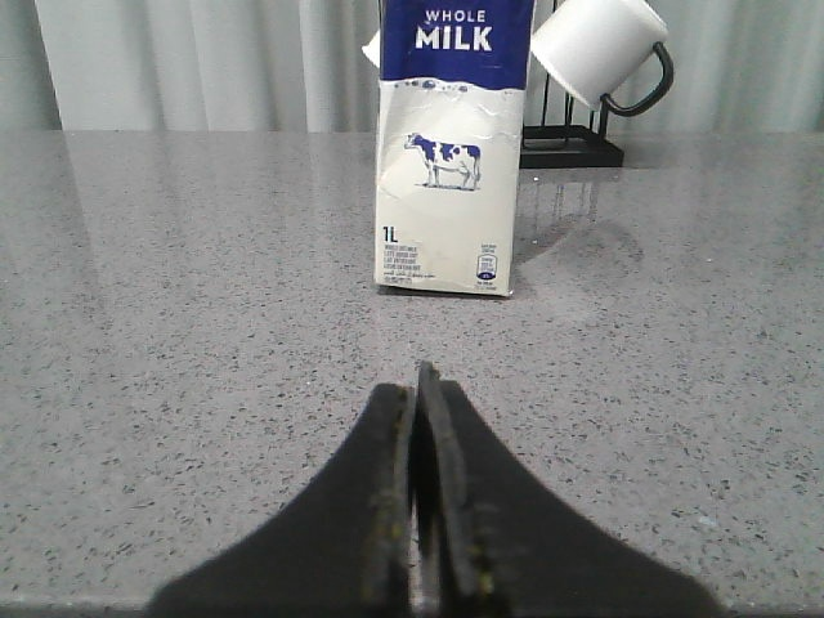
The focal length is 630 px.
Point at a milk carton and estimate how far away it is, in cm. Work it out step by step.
Position in the image: (453, 54)
Edges: (378, 138), (519, 148)
Span in the image = sqrt((519 - 378)^2 + (148 - 138)^2) = 141 px
Actual span: about 7.1 cm
Distance from the camera = focal length * actual span / span in the image = 630 * 7.1 / 141 = 31.7 cm
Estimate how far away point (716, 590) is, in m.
0.181
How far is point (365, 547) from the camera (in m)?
0.065
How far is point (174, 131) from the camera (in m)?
0.768
